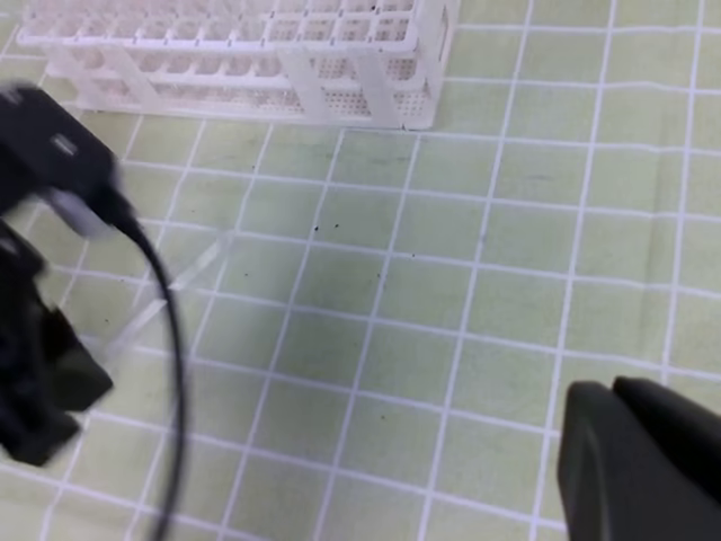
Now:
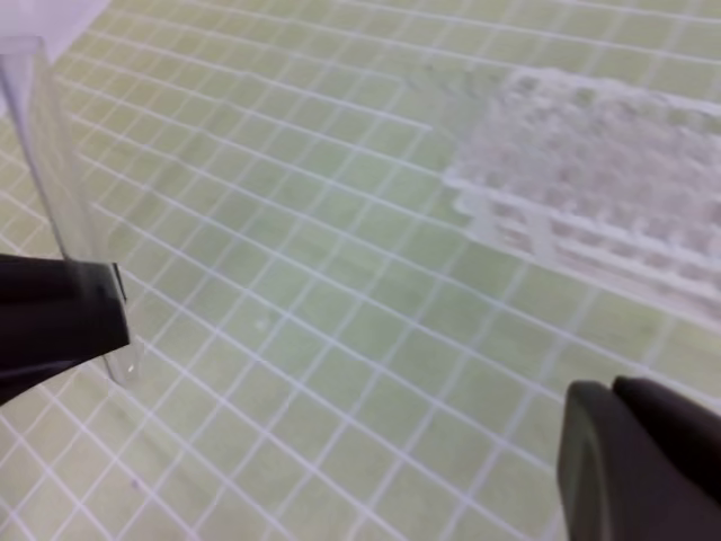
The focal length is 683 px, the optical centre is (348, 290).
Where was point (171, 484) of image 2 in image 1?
out of view
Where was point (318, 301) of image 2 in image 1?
out of view
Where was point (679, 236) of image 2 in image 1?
[235, 31]
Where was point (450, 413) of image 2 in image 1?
[90, 275]
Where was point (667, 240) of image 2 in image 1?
[227, 39]
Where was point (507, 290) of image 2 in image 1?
[126, 145]
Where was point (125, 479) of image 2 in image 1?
out of view
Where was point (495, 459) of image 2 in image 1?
[139, 301]
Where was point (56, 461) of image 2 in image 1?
out of view
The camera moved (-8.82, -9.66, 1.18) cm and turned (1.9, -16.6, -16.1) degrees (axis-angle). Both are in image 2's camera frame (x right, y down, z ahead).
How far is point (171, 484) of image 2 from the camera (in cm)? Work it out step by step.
In image 1: out of view, so can't triangulate
Estimated depth ≈ 47.4 cm
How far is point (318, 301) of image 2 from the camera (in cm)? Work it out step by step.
In image 1: out of view, so can't triangulate
Estimated depth ≈ 50.9 cm
